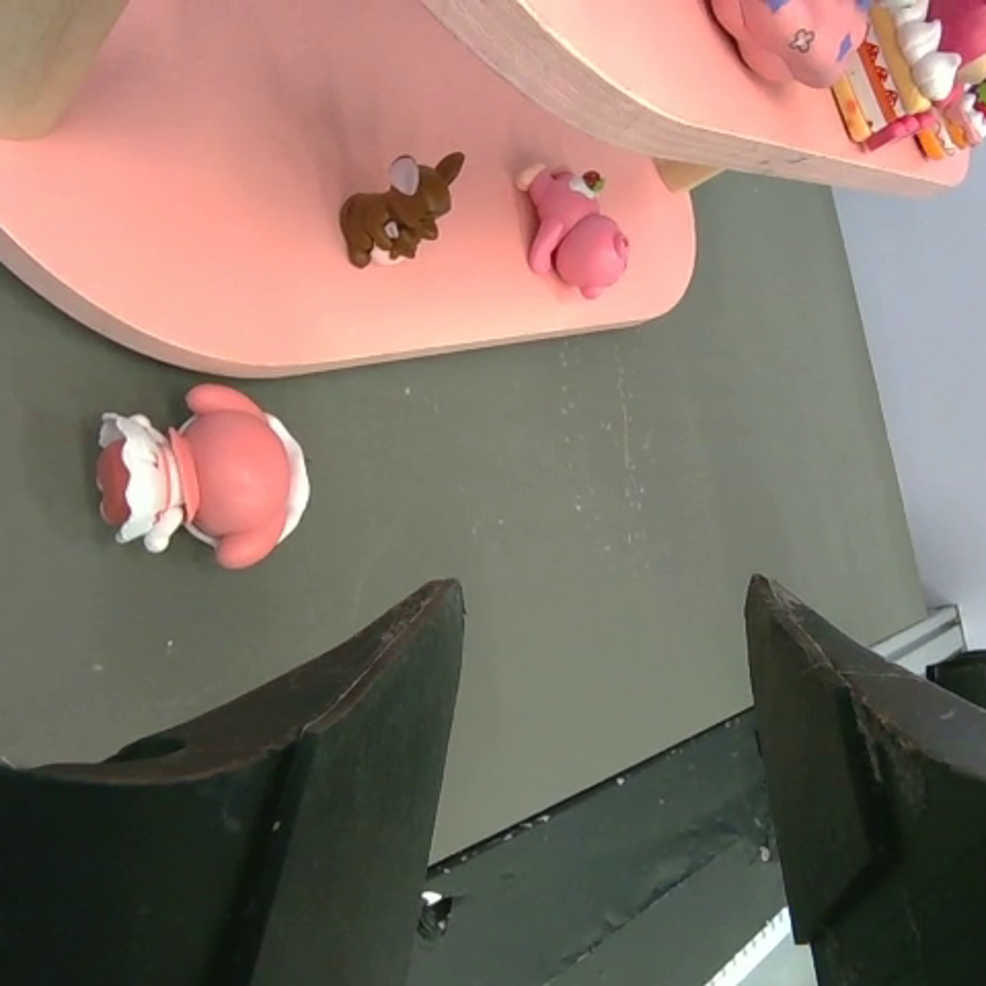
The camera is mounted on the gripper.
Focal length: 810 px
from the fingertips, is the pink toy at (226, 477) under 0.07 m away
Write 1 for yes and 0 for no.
0
